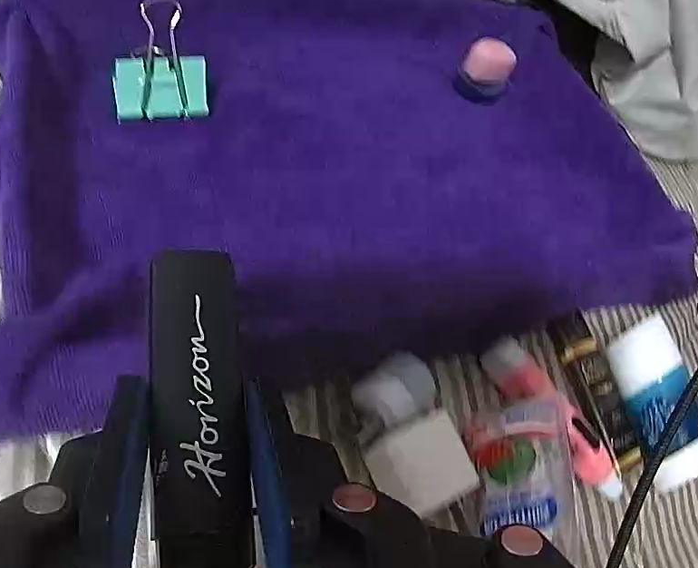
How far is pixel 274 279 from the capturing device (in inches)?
8.21

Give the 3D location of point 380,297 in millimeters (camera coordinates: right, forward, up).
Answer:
(13, 222, -5)

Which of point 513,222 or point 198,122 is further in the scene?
point 513,222

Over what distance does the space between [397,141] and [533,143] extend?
0.336ft

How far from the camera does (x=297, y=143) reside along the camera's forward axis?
252mm

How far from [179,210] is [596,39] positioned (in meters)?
0.369

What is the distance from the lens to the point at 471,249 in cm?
25.5

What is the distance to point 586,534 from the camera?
203mm

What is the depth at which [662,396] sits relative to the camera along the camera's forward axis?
0.221 meters

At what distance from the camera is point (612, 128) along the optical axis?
31.5 cm

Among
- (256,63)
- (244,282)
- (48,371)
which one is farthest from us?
(256,63)

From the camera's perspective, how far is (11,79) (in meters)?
0.177

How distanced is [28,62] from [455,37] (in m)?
0.265

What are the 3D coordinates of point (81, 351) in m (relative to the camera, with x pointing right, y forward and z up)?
(-0.070, 0.135, -0.019)

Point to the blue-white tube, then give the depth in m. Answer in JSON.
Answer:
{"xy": [658, 406], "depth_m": 0.221}

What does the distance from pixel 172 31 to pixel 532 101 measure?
0.237 m

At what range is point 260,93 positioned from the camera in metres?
0.262

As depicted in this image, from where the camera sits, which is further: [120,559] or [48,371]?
[48,371]
